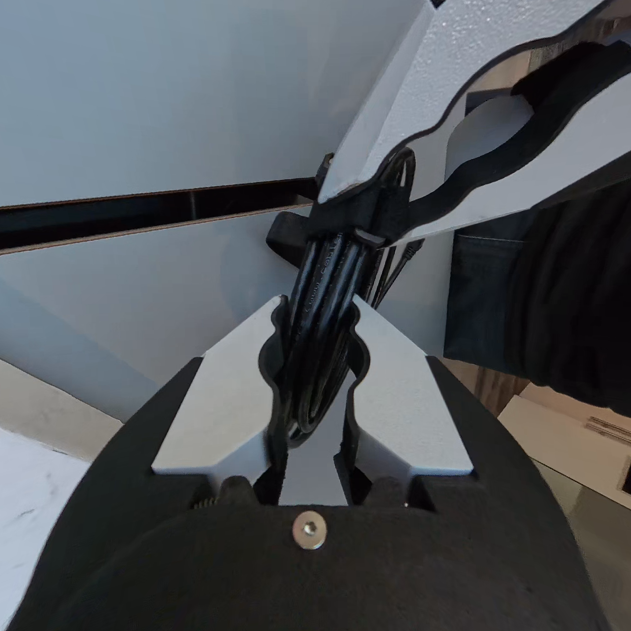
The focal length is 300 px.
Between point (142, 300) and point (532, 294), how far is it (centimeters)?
~37.7 cm
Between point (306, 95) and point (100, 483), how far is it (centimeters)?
~25.4 cm
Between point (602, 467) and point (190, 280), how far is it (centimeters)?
~438.8 cm
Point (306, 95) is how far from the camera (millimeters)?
~219 mm
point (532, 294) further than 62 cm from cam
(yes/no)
no
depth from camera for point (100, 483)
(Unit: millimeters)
~60 mm
